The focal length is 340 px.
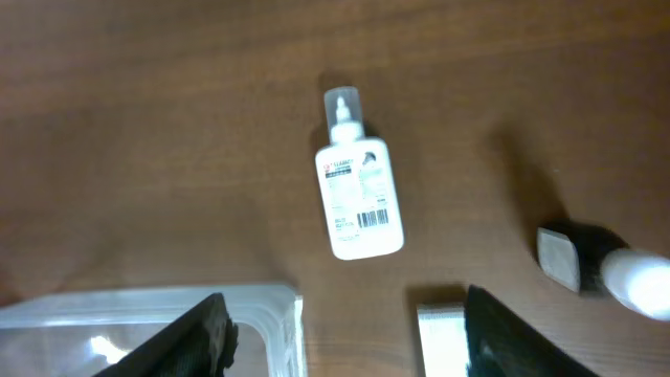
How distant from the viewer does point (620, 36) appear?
0.913ft

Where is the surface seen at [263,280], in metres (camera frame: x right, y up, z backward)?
(-0.067, -0.091, -0.333)

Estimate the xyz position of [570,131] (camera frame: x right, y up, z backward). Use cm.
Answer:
(20.2, 4.7, -28.5)

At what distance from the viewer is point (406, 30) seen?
1.007 ft

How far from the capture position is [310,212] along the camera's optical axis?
32.4 cm

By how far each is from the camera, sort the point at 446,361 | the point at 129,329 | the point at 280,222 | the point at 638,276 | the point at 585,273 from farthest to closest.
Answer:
the point at 129,329, the point at 280,222, the point at 446,361, the point at 585,273, the point at 638,276

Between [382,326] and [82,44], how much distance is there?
1.406ft

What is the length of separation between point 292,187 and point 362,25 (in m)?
0.165

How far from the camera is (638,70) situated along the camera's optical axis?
0.907 ft

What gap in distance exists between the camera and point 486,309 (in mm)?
81

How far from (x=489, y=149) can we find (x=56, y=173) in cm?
45.1

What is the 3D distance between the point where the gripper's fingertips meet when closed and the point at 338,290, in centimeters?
23.4

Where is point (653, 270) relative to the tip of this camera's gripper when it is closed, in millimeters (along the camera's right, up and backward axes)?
(170, -9, -82)

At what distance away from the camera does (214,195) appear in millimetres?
341

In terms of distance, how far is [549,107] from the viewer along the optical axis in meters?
0.288

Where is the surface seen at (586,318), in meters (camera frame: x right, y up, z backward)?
(0.216, -0.112, -0.285)

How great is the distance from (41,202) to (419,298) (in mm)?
419

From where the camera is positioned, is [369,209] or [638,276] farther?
[369,209]

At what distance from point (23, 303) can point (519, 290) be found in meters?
0.523

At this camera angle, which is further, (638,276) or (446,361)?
(446,361)

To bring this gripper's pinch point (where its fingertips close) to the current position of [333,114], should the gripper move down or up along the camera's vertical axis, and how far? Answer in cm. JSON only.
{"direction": "up", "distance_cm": 9.8}

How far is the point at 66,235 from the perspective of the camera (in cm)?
37.2

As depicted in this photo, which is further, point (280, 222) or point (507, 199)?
point (280, 222)

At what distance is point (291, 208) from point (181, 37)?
0.685ft

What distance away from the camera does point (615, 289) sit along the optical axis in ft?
0.630

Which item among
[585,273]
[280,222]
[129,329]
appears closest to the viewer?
[585,273]

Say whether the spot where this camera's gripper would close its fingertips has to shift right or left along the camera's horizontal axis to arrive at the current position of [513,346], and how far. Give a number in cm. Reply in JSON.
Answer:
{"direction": "right", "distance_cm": 3.7}
